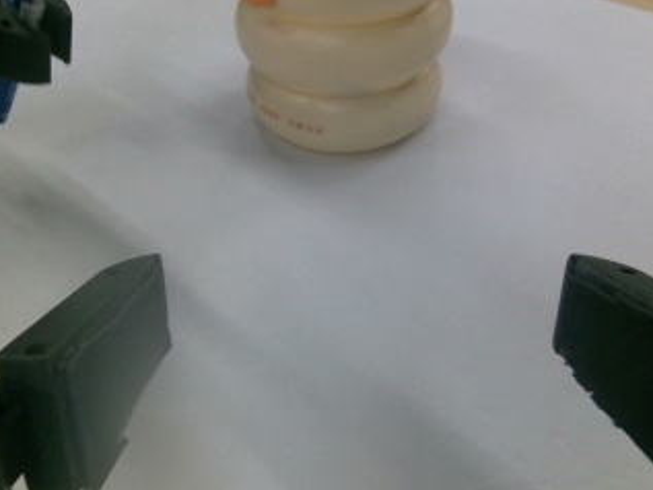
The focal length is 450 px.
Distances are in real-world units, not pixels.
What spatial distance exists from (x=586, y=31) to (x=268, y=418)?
0.316 meters

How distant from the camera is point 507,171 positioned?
0.702ft

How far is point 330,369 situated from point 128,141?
17.3 centimetres

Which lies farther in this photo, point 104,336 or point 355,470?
point 355,470

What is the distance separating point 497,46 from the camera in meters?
0.291

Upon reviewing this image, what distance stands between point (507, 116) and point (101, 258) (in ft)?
0.705

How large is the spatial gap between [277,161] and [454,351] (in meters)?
0.126

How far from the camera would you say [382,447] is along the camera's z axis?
138mm

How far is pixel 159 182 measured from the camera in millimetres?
220

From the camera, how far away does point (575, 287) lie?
0.087 metres

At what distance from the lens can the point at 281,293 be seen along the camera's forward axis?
17.5cm

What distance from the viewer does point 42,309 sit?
175 mm

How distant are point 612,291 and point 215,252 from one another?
14.8cm

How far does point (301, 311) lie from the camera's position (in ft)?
0.557

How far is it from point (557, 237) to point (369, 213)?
79mm

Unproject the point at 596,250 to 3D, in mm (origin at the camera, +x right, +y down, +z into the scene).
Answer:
(110, 2, 182)

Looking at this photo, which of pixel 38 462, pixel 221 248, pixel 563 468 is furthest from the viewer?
pixel 221 248

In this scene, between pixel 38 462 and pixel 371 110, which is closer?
pixel 38 462

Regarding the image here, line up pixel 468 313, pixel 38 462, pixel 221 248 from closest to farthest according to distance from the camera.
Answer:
pixel 38 462
pixel 468 313
pixel 221 248

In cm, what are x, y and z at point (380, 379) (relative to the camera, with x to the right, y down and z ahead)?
(1.8, 4.6, 15.2)

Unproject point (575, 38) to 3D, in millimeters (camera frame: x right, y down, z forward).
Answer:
(163, -136, 293)

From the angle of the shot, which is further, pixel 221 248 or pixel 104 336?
pixel 221 248

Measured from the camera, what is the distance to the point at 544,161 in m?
0.218
